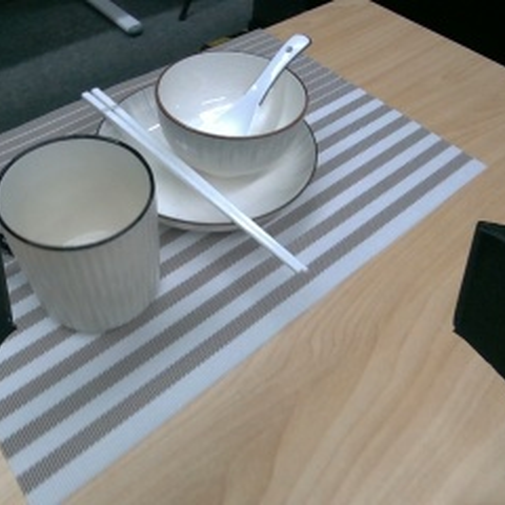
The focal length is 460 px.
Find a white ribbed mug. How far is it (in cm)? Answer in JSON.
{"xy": [72, 192], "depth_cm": 29.9}
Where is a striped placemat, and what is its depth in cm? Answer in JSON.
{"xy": [74, 392], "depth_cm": 28.1}
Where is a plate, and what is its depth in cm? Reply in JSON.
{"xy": [264, 192], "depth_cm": 37.0}
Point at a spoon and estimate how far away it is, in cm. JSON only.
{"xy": [232, 120], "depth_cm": 37.6}
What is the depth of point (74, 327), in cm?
29.5
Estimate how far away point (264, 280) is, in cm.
33.5
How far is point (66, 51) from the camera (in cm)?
163.9
